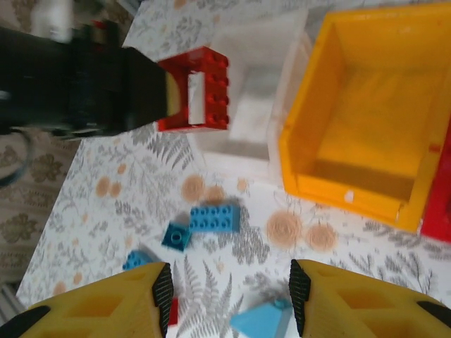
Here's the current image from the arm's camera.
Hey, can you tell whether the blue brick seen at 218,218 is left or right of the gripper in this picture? left
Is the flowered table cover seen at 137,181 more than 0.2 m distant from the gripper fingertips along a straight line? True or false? true
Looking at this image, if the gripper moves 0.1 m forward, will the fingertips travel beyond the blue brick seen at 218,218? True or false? false
